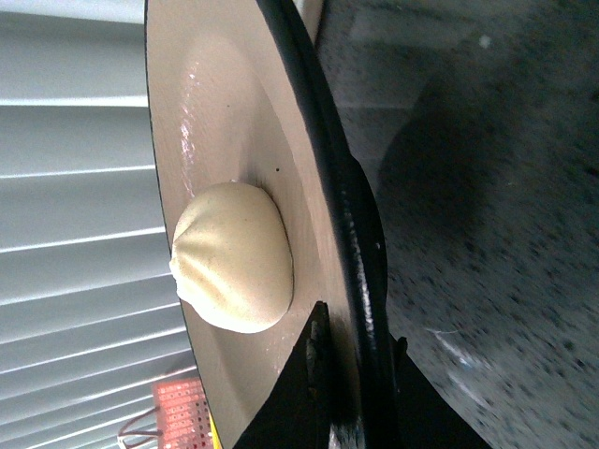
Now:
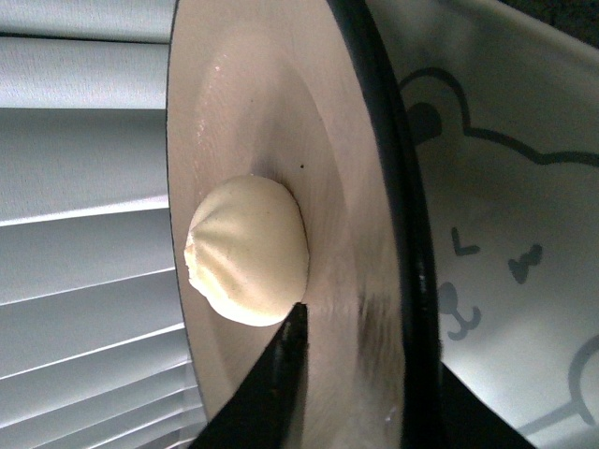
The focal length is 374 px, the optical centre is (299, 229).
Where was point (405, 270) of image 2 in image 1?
on the gripper
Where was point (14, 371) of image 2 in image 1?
[89, 234]
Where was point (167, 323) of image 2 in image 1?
hidden
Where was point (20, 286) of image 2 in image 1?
[97, 157]
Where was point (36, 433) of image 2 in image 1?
[99, 309]
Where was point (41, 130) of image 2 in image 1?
[117, 39]
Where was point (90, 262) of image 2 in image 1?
[142, 146]
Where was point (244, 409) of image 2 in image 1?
on the gripper
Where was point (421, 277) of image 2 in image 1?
on the gripper
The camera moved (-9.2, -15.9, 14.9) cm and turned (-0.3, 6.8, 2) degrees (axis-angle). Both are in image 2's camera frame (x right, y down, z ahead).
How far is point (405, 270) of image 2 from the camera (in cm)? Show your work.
In image 1: it moves with the camera, so can't triangulate
Estimated depth ≈ 6.1 cm
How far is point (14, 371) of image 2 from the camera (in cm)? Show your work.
In image 1: (89, 234)
Lens distortion: small
Without the rotation = (89, 234) rotated by (0.3, -6.8, -2) degrees = (26, 241)
Shift in y = 241 - 371 = -130 px
Pixels from centre = 241 - 229 = 12 px
Depth = (focal length · move down - pixels from centre · move ahead) / shift = (374 · (-15.9) - 12 · 14.9) / (-130) = (-5946.6 - 178.8) / (-130) = -6125.4 / (-130) = 47.1 cm
